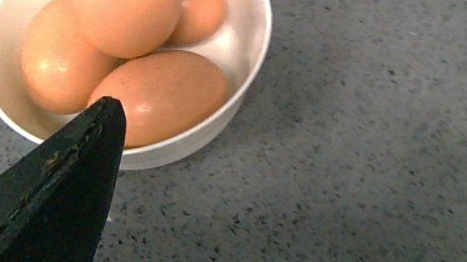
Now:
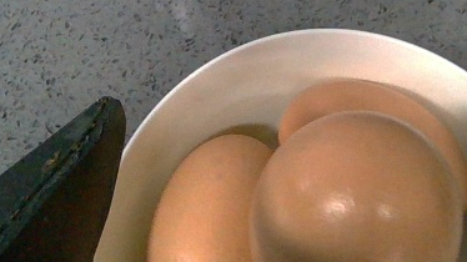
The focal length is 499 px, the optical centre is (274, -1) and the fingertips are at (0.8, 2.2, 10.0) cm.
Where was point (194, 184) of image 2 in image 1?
[46, 24]
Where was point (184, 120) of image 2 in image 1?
out of view
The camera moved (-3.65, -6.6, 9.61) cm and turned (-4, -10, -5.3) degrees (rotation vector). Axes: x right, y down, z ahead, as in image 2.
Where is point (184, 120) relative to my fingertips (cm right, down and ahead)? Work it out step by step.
Match in image 1: out of view, so can't triangulate
Depth ≈ 13.9 cm
Right of the camera = (x - centre x) * depth / focal length = (184 - 274) * 13.9 / 499 = -2.5 cm
Down from the camera = (y - centre y) * depth / focal length = (120 - (-1)) * 13.9 / 499 = 3.4 cm
From the fingertips = (right, down, depth) - fingertips = (-2.5, 3.4, 13.9) - (0.8, 2.2, 10.0) = (-3.3, 1.2, 3.9) cm
Is that point where the fingertips would close? no
